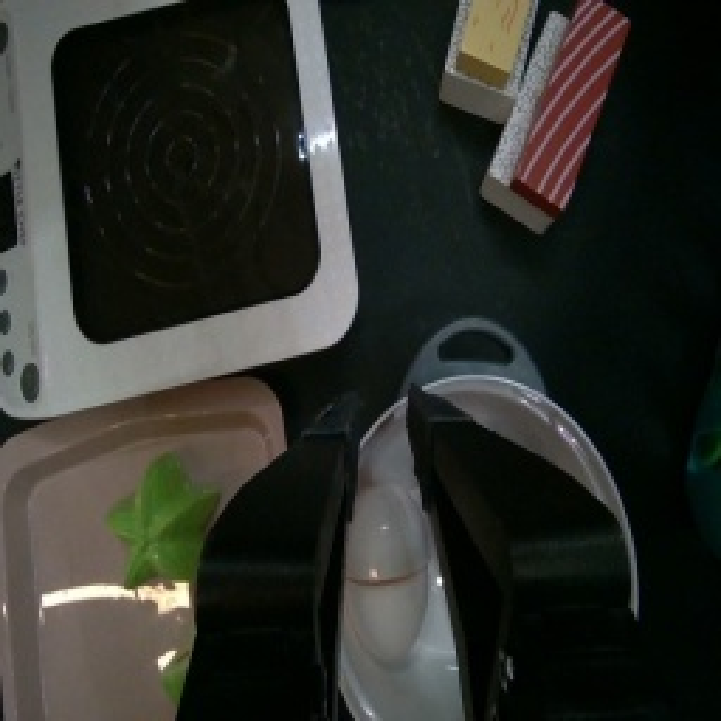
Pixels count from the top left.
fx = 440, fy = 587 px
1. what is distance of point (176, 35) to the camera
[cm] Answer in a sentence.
Point (176, 35) sits 20.7 cm from the camera.
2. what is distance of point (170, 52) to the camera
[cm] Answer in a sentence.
Point (170, 52) sits 20.7 cm from the camera.
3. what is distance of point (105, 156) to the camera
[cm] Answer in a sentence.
Point (105, 156) sits 20.3 cm from the camera.
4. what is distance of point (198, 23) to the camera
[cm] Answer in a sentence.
Point (198, 23) sits 20.8 cm from the camera.
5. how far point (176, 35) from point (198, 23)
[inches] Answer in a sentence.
Point (198, 23) lies at a distance from point (176, 35) of about 0.4 in.
